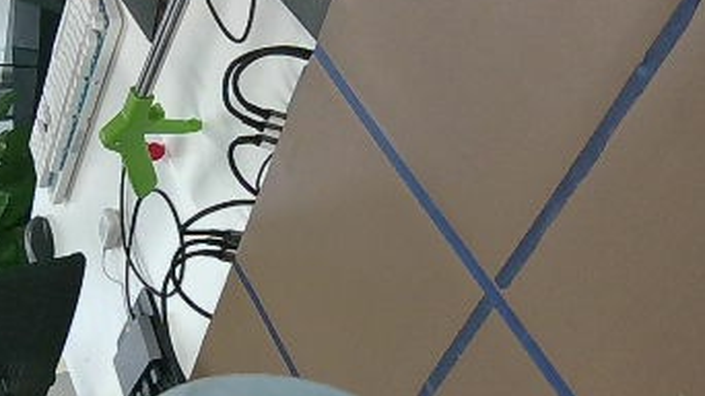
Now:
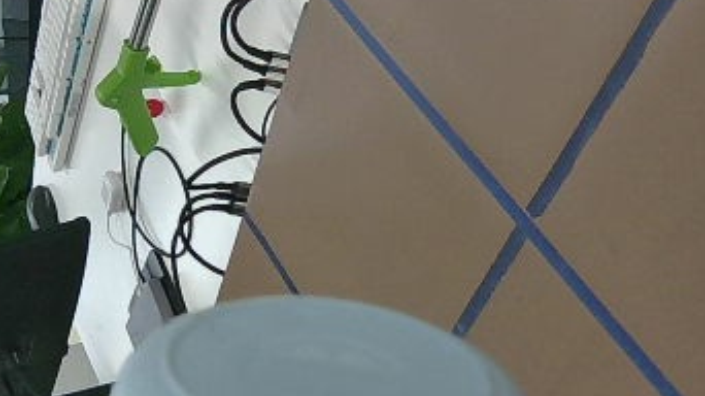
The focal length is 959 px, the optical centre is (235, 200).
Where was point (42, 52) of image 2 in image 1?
[50, 89]
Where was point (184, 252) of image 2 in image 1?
[174, 293]
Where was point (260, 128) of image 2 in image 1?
[254, 181]
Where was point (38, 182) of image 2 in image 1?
[37, 212]
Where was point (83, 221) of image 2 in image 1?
[79, 257]
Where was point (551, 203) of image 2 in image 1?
[516, 276]
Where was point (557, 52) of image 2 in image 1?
[528, 139]
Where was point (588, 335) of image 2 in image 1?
out of view
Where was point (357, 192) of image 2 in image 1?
[341, 251]
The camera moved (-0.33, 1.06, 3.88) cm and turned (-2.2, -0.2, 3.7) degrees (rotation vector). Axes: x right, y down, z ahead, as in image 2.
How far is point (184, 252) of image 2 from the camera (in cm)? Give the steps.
In image 1: (174, 293)
Lens distortion: small
Corrected for the turn = (174, 293) rotated by (2.2, 0.2, -3.7) degrees = (182, 260)
Disparity in y = 260 - 252 = 8 px, too small to triangulate
Depth ≈ 111.2 cm
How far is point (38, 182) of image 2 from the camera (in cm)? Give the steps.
In image 1: (37, 212)
Lens distortion: small
Corrected for the turn = (37, 212) rotated by (2.2, 0.2, -3.7) degrees = (40, 188)
Disparity in y = 188 - 182 = 6 px, too small to triangulate
Depth ≈ 165.5 cm
